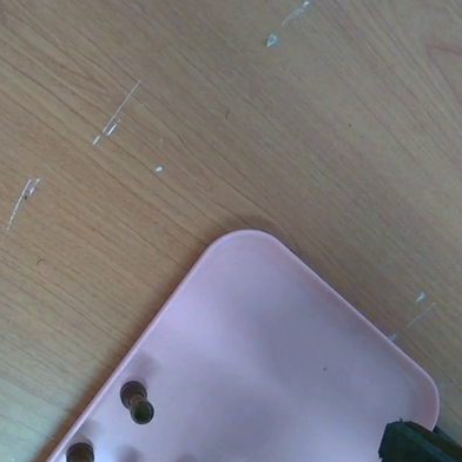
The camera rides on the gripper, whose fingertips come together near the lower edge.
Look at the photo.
Question: How far ahead along the tool axis is the pink tray at (x=271, y=382) from the TCP?
Answer: ~18.1cm.

Question: left shift needed to align gripper with the pink tray at (x=271, y=382)?
Answer: No.

